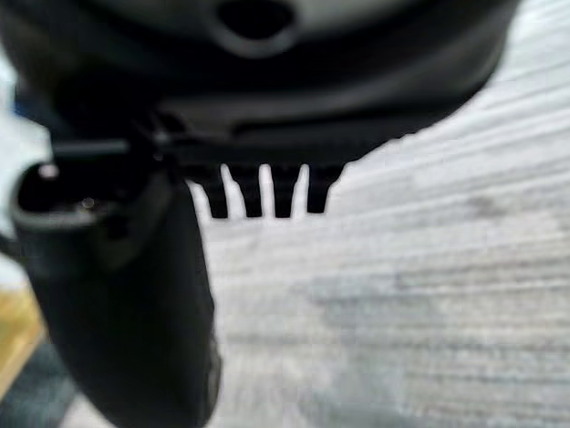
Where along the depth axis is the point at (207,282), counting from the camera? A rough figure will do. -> It's 3 in away.
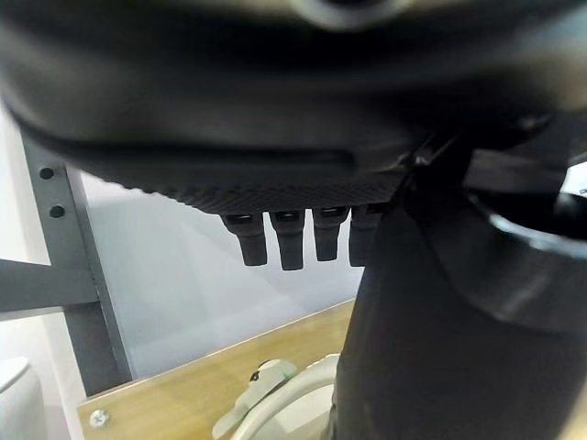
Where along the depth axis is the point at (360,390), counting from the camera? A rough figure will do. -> It's 3 in away.
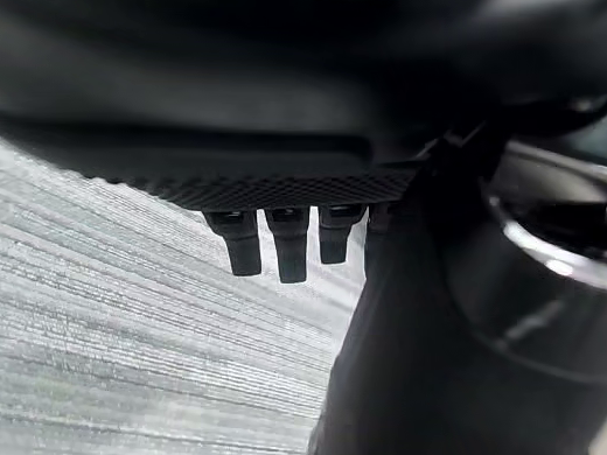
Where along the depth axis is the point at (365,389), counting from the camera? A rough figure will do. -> It's 3 in away.
